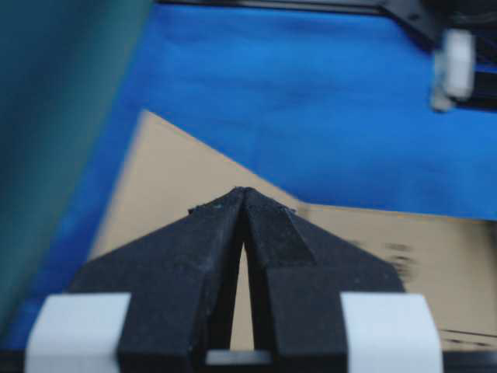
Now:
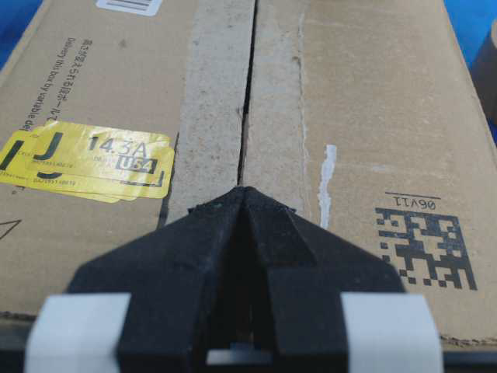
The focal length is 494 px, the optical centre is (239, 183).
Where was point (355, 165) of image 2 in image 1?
out of view
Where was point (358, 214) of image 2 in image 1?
out of view
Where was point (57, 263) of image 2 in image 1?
out of view
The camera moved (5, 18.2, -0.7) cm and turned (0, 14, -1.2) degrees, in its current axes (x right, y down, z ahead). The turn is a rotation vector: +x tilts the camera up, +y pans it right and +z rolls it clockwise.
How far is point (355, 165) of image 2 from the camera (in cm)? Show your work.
Match in image 1: out of view, so can't triangulate
Depth by eye ≈ 19.4 cm
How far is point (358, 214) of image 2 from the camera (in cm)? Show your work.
Match in image 1: out of view, so can't triangulate
Depth by eye ≈ 18.5 cm
